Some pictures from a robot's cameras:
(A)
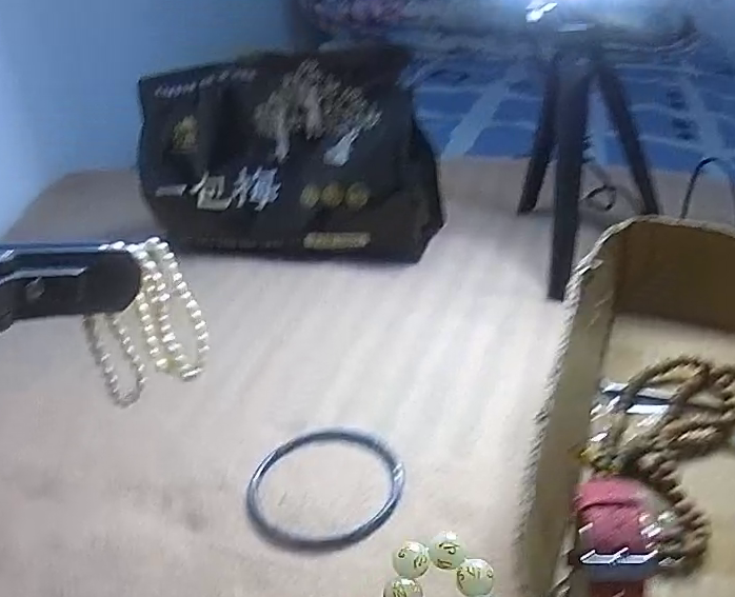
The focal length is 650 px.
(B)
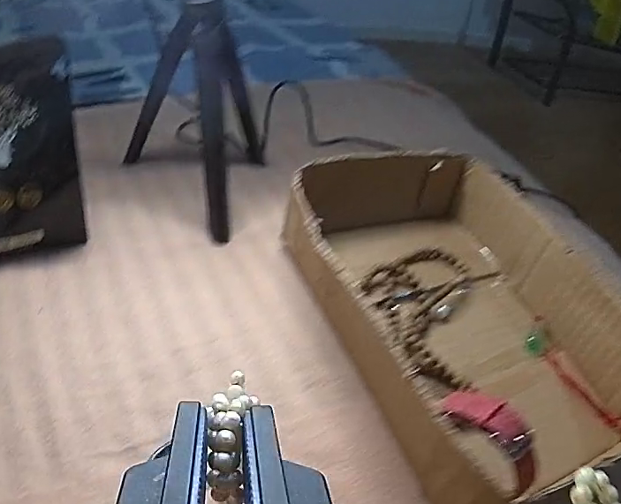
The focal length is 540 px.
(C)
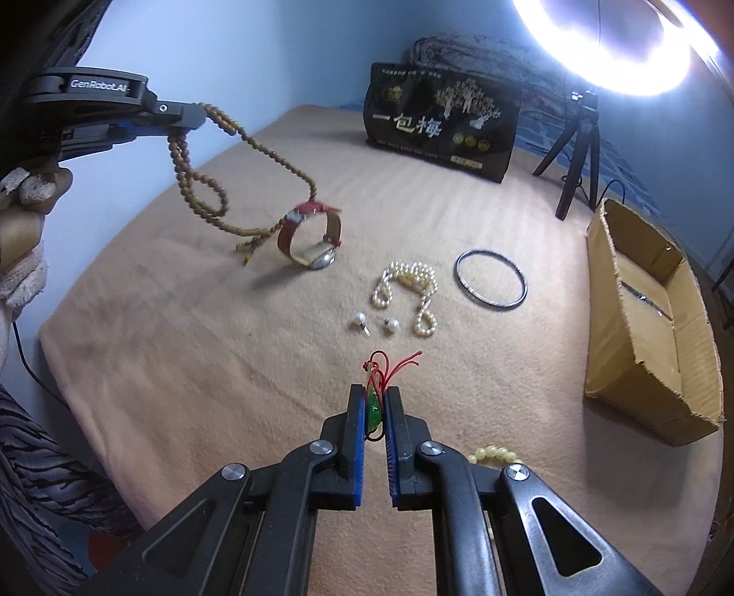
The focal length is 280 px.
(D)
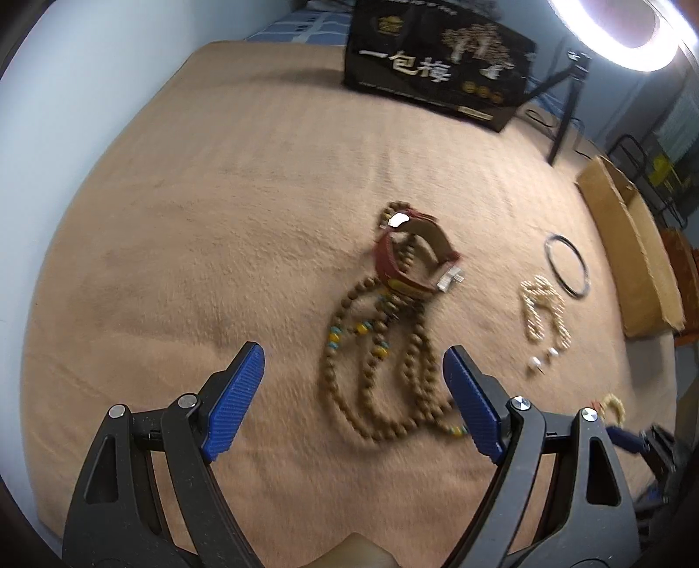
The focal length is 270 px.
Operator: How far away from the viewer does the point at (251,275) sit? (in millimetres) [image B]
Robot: approximately 374 mm
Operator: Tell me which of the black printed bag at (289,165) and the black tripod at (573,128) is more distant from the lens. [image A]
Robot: the black printed bag
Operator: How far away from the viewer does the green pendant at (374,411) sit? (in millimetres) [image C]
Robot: approximately 111 mm
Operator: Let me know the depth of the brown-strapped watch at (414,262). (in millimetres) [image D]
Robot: approximately 181 mm
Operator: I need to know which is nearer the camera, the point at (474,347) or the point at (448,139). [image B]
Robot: the point at (474,347)
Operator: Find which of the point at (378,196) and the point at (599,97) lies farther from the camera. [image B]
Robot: the point at (599,97)
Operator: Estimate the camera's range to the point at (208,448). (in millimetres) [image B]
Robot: approximately 113 mm
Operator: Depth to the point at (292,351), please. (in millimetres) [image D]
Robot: approximately 146 mm
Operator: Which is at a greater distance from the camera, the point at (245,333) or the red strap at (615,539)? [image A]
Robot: the point at (245,333)
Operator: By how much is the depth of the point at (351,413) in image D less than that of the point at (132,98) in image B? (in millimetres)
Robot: 448 mm
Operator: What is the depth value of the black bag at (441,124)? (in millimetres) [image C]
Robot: approximately 330 mm
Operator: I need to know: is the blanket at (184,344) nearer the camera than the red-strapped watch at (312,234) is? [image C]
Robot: yes
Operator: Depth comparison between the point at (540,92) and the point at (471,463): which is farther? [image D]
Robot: the point at (540,92)
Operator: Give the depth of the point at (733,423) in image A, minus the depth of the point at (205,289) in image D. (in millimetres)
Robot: 117 mm
